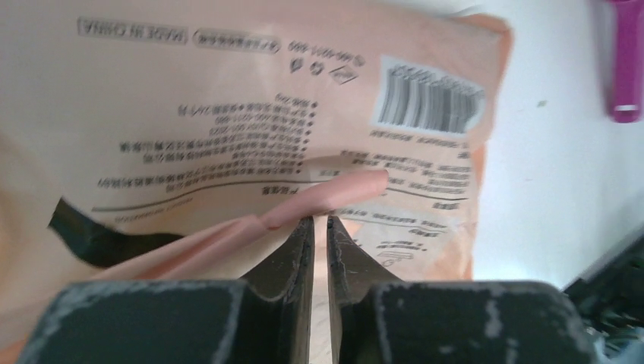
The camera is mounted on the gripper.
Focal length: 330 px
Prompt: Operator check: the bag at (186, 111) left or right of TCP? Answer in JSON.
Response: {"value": "left"}

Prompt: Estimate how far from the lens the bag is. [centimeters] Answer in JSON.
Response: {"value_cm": 11.5}

